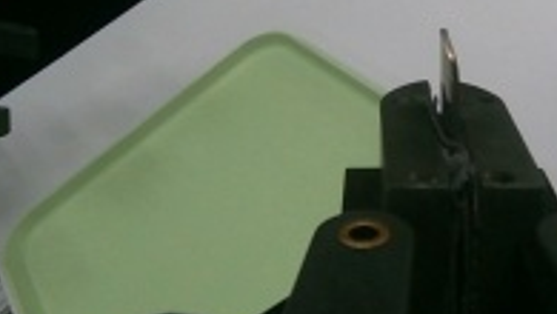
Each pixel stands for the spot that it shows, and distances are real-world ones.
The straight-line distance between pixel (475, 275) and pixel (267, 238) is 326 mm.
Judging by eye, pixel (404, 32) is 465 mm from the camera.
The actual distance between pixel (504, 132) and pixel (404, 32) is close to 392 mm.
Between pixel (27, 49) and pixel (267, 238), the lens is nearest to pixel (267, 238).
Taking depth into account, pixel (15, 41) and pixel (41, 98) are 153 mm apart.
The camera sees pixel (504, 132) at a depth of 89 mm.
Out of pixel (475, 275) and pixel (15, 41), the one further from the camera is pixel (15, 41).
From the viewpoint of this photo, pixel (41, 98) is 620 mm away.
